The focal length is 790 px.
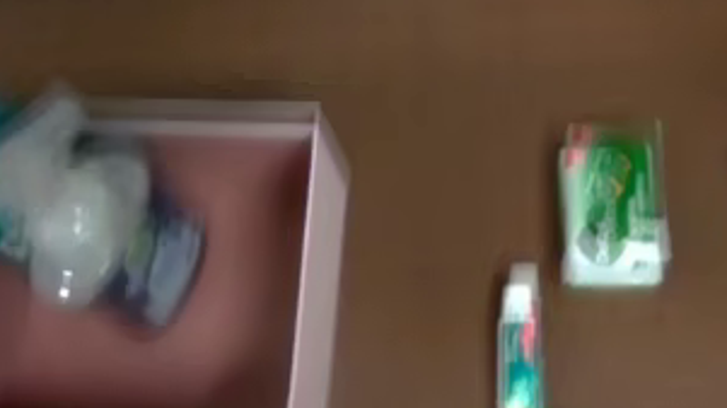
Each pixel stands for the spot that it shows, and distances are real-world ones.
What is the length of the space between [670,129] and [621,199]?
78 millimetres

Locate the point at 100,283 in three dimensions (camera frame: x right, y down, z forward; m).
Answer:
(-0.129, 0.040, 0.411)

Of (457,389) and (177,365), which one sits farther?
(177,365)

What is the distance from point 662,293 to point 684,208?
5.8cm

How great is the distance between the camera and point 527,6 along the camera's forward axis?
0.542 meters

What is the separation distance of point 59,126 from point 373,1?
257 millimetres

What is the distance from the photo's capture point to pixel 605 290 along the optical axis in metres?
0.464

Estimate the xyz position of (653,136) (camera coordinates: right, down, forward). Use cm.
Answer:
(19.0, -4.4, 49.4)

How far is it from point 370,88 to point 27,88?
0.236 m

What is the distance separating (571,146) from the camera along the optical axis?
19.66 inches

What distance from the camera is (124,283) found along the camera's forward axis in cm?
42.1

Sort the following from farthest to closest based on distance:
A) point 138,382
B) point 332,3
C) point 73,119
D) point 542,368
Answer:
point 332,3, point 138,382, point 542,368, point 73,119

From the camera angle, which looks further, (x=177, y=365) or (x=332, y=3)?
(x=332, y=3)

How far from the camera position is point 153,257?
436 millimetres

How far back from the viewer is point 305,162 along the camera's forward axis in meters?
0.472

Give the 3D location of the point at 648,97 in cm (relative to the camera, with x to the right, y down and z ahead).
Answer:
(19.1, -7.1, 50.4)

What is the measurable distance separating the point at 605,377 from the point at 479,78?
21.4 cm

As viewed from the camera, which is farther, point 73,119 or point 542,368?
point 542,368

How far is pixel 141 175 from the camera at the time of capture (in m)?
0.420

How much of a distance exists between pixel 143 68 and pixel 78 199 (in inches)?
8.29

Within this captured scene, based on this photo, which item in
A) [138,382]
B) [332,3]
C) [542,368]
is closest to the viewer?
[542,368]

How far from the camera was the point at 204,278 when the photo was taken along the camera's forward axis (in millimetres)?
504

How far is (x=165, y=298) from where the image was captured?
463 mm
